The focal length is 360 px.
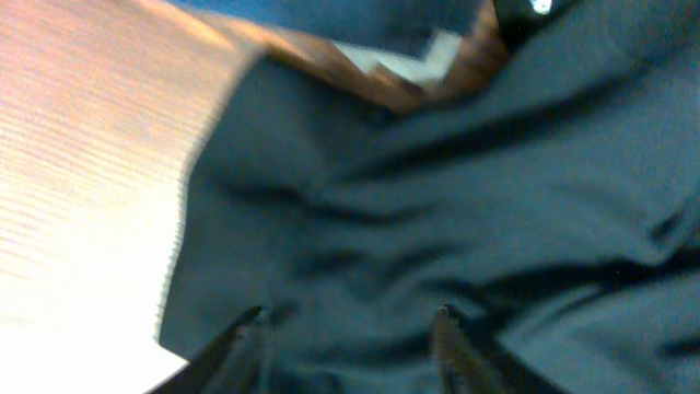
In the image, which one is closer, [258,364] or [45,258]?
[258,364]

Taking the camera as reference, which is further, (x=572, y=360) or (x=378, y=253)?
(x=572, y=360)

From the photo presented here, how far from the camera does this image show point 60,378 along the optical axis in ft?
0.700

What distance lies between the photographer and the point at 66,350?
21.0cm

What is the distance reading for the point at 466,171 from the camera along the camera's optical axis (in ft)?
0.685

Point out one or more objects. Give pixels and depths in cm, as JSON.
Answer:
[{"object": "black fabric", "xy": [439, 197], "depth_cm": 21.3}]

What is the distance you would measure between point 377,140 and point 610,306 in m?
0.190

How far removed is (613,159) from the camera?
210 millimetres

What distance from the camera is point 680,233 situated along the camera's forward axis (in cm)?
22.5

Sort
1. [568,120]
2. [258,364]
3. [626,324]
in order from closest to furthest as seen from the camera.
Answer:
[258,364], [568,120], [626,324]

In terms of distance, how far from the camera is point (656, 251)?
0.227 m

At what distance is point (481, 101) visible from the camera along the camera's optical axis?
0.206 meters

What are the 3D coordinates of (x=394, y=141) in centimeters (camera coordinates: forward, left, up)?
(20.6, -2.4, 3.2)

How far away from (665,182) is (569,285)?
0.084 m

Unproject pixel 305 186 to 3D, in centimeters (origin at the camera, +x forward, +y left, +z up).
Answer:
(20.9, 2.8, 0.7)

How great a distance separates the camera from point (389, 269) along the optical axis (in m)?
0.218

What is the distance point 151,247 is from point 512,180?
0.215 m

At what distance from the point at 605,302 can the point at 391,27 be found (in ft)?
0.723
